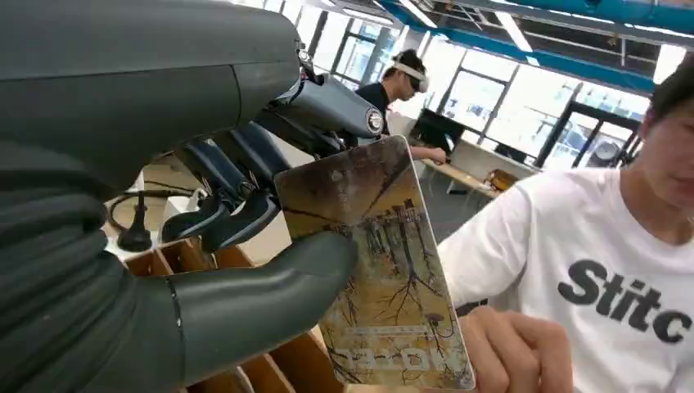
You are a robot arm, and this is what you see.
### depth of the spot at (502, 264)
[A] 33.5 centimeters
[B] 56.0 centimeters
B

